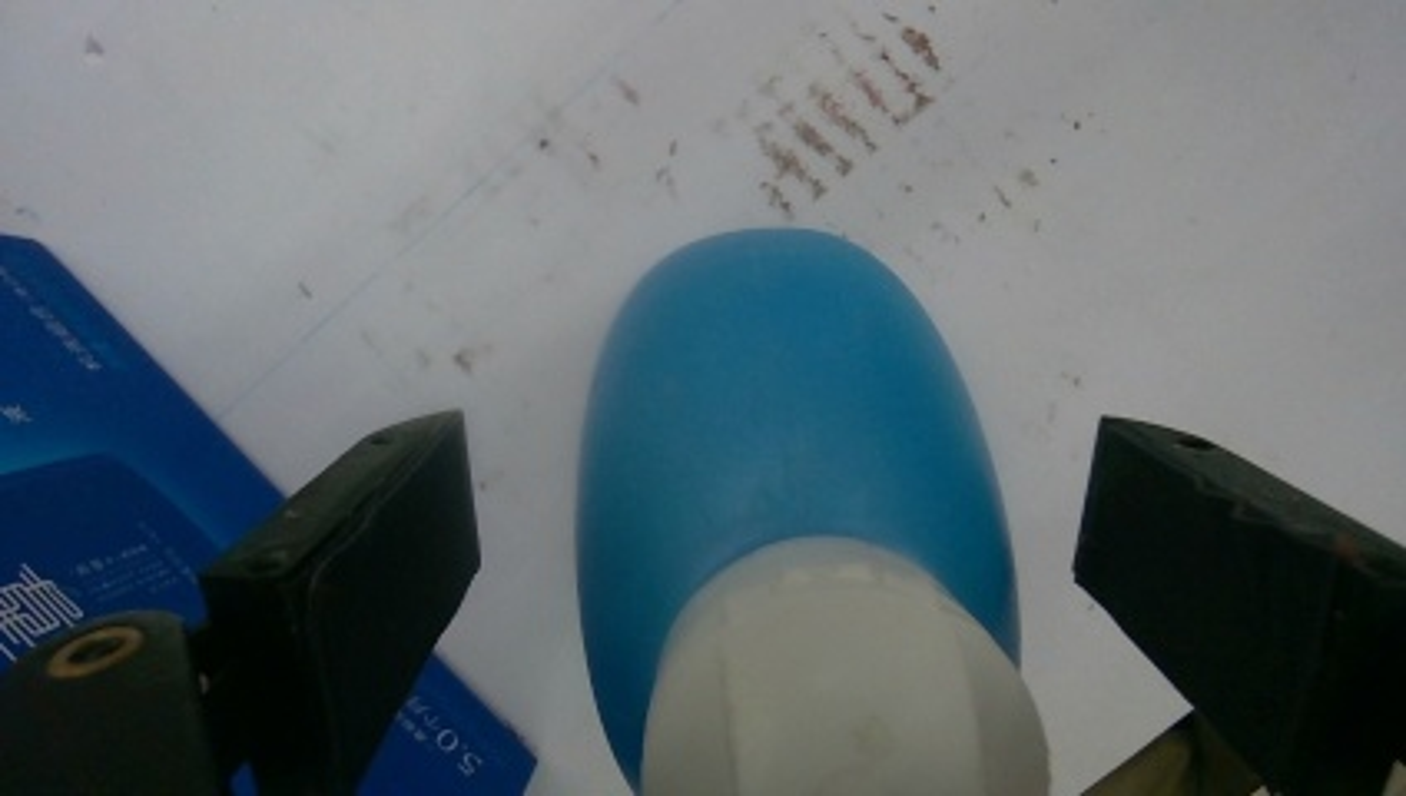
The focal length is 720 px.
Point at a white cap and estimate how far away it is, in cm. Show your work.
Location: (840, 688)
Edges: (661, 666), (1013, 666)
Apparent size = 1013 - 661 = 352 px
True size ≈ 2.4 cm
Depth = focal length · true size / apparent size = 720 · 2.4 / 352 = 4.9 cm
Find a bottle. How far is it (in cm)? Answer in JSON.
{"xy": [797, 582], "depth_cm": 6.0}
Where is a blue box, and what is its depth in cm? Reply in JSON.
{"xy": [134, 489], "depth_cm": 19.5}
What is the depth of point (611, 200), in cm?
23.6
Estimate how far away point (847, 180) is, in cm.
23.5
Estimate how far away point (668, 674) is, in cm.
5.1
